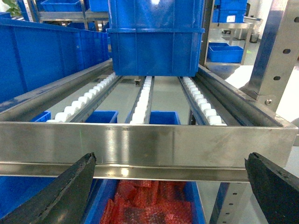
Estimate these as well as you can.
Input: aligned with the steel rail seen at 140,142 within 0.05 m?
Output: Nope.
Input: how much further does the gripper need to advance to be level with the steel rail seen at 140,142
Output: 0.135 m.
